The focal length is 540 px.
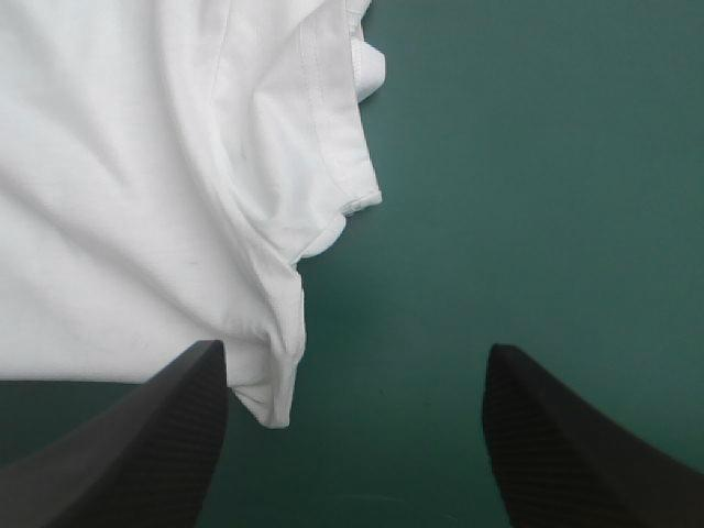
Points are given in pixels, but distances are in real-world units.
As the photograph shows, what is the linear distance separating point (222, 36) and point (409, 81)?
3.73 inches

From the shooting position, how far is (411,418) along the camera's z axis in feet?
0.893

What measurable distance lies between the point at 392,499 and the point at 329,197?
0.152m

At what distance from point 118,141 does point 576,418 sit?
23.6 cm

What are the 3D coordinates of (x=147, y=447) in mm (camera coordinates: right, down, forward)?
(-29, 30, 79)

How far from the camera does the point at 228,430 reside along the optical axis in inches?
10.36

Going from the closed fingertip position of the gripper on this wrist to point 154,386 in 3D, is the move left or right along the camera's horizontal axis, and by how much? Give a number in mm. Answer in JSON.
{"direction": "left", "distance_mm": 36}

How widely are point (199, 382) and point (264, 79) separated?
18.1 cm

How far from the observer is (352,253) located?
0.271 metres

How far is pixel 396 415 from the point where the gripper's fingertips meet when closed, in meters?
0.161

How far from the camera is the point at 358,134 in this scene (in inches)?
10.04

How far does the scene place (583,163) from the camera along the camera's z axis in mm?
286

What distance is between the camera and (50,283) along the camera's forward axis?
0.827 ft

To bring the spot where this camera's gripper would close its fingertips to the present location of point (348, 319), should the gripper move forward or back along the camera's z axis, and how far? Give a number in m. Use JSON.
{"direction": "forward", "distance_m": 0.148}

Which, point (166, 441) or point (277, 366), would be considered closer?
point (166, 441)

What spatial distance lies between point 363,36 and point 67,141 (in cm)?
15.1

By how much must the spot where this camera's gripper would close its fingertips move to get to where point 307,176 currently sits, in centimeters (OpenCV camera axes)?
(-2.1, -6.1, 12.9)

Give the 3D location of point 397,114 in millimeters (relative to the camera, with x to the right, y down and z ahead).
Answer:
(24, -63, 276)

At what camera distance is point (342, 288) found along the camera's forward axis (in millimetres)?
270

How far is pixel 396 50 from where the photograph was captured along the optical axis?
0.277 m

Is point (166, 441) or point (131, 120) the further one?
point (131, 120)

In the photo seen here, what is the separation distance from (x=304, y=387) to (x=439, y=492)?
8.6 cm

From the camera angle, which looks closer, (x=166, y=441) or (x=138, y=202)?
(x=166, y=441)

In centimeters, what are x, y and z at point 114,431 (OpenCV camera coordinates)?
(-3.5, 2.9, 8.1)

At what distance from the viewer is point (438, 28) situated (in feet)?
0.916
